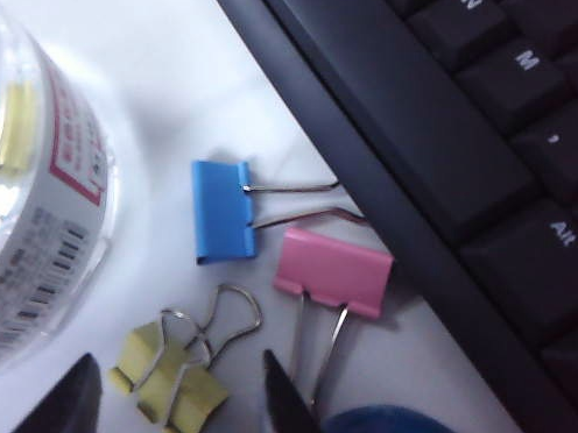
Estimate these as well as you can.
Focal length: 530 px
The keyboard at pixel x=417, y=12 or the pink clip at pixel x=342, y=274 — which is the hand nearer to?
pink clip
Distance from the jaw tips to the blue clip at pixel x=223, y=204 along the approach axis (centimeters)?
4.6
Estimate the left/right move needed to align the gripper with the blue clip at pixel x=223, y=204. Answer in centimeters.
right: 0.5
